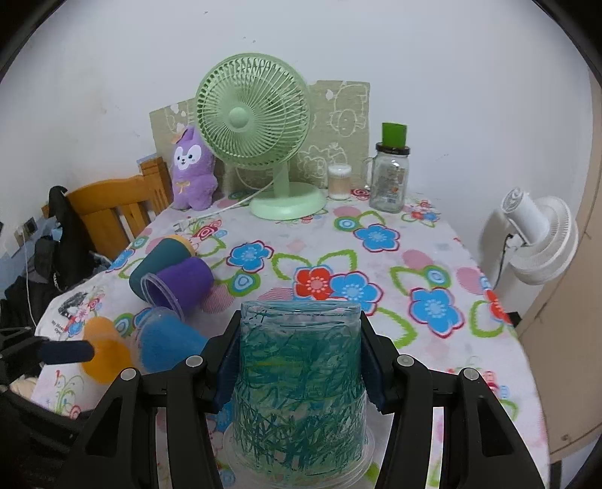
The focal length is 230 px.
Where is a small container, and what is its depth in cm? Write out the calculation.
Position in the image: (339, 181)
Opposite edges: (327, 182), (350, 182)
Apparent size = 350 - 327 = 23 px
Actual size ≈ 5.4 cm
Depth = focal length * actual size / apparent size = 230 * 5.4 / 23 = 54.0 cm
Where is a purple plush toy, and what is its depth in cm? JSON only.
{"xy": [192, 169], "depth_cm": 49.2}
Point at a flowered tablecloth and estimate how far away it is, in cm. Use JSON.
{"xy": [432, 339], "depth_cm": 22.6}
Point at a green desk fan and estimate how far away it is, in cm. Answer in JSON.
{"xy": [260, 127], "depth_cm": 32.2}
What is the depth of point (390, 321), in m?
0.26
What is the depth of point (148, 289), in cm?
25.6
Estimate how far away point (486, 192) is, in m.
0.54
